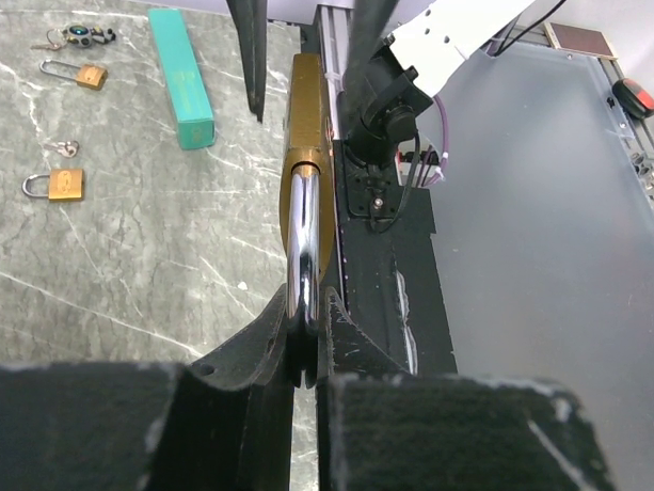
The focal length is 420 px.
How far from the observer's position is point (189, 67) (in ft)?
1.614

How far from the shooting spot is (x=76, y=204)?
0.440m

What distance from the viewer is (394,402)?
1.29 inches

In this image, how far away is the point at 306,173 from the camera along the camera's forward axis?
0.109 meters

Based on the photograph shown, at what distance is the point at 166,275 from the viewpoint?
1.405 feet

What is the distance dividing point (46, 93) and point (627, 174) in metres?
0.830

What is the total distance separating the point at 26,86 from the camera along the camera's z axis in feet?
1.605

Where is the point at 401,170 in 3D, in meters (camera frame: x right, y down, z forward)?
(0.098, -0.099, 0.550)

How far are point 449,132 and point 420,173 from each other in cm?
10.3

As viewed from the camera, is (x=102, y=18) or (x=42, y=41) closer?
(x=42, y=41)

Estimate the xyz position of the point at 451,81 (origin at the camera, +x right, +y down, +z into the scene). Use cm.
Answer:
(19.8, -25.9, 65.7)

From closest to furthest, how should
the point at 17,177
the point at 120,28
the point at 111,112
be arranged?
the point at 17,177 → the point at 111,112 → the point at 120,28

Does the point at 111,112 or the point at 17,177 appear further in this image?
the point at 111,112

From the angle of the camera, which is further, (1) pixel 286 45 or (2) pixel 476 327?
(1) pixel 286 45

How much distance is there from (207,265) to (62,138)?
0.744 ft

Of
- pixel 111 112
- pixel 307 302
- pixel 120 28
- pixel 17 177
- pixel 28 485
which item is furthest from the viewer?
pixel 120 28

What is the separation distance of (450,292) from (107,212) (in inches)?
15.44

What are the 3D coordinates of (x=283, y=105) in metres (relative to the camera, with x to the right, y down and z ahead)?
(-0.059, -0.189, 0.563)

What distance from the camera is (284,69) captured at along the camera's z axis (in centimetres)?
59.2

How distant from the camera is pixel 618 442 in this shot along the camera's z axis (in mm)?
452

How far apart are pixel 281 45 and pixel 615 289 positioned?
576mm

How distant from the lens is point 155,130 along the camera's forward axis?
0.501 m

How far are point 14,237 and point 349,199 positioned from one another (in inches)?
13.94
